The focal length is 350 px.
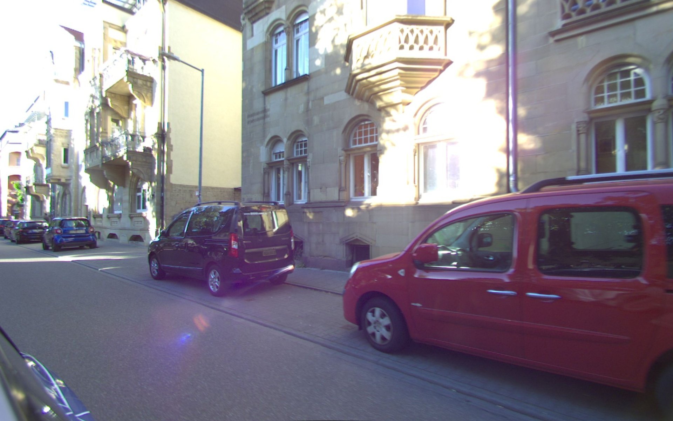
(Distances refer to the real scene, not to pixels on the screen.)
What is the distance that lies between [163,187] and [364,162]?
11711 mm

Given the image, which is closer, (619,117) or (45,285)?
(619,117)

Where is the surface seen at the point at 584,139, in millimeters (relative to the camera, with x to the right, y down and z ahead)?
(4243, -1136, 5858)

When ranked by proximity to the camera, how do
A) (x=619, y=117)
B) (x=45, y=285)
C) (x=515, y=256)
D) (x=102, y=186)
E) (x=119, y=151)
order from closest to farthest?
(x=515, y=256) < (x=619, y=117) < (x=45, y=285) < (x=119, y=151) < (x=102, y=186)

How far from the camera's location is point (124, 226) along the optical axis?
19.1 metres

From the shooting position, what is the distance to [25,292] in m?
7.14

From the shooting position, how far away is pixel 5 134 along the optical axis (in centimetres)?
5526

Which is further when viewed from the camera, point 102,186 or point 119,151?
point 102,186

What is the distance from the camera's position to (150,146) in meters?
17.1

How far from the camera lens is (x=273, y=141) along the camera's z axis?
1108cm

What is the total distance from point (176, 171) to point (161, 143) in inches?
54.6

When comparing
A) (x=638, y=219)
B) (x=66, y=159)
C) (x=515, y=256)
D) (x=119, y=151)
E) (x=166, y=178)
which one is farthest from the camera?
(x=66, y=159)

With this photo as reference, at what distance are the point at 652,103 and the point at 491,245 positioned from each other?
176 inches

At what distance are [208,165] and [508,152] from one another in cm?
1526

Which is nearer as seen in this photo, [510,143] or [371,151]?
[510,143]

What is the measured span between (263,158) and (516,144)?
7350mm

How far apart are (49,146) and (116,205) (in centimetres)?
1213

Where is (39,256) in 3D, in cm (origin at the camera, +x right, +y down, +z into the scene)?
(-1251, 196, 1501)

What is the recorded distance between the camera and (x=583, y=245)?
9.14 feet

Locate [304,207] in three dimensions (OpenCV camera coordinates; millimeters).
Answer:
(-753, -53, 9814)

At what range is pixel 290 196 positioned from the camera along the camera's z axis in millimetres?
10555

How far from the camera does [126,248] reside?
1743 centimetres

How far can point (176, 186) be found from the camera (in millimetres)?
16883
